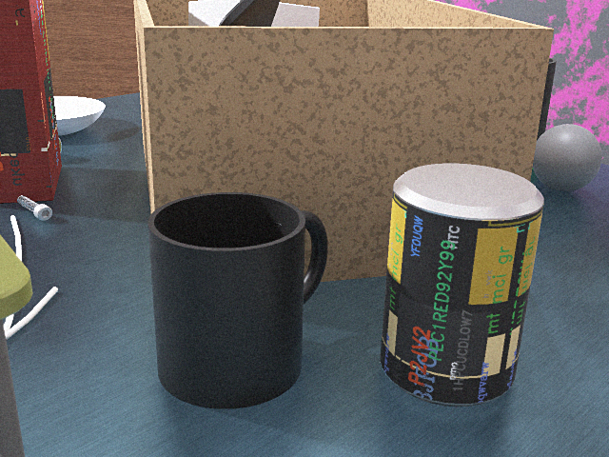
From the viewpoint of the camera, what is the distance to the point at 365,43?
43.0cm

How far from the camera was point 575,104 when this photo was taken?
1.087 metres

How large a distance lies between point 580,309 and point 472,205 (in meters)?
0.185

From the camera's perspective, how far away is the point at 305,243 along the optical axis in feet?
1.551

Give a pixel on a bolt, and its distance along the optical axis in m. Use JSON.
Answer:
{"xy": [35, 208], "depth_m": 0.572}

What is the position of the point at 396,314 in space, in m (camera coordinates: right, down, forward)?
(0.047, 0.044, 0.358)

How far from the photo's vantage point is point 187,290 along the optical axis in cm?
33.3

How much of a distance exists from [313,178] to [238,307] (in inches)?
5.72

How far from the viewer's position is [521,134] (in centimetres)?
48.0

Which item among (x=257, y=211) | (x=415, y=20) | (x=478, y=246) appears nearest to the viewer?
(x=478, y=246)

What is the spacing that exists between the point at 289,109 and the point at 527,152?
0.570 feet

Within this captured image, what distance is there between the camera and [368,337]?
1.381ft

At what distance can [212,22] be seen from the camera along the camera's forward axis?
66.6 centimetres

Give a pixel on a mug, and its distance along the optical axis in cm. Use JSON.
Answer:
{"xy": [231, 295], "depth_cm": 33.1}

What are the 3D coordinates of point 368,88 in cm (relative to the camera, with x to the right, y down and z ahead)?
(4.0, -8.8, 44.1)

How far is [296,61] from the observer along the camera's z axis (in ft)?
1.392

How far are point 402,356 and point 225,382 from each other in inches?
3.58

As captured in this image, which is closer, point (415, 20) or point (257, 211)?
point (257, 211)

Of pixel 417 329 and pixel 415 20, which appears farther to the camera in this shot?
pixel 415 20
